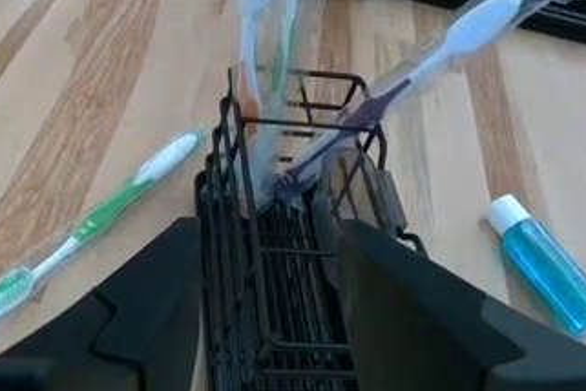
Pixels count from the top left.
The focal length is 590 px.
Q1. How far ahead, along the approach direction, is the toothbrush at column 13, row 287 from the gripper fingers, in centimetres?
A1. 16.4 centimetres.

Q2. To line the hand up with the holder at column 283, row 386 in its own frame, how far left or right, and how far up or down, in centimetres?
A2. Right: 2.3 centimetres / down: 15.3 centimetres.

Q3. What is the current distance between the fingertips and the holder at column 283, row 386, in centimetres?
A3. 20.1 centimetres.

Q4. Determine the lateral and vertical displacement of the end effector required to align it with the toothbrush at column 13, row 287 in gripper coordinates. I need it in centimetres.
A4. Left: 11.4 centimetres / down: 12.2 centimetres.

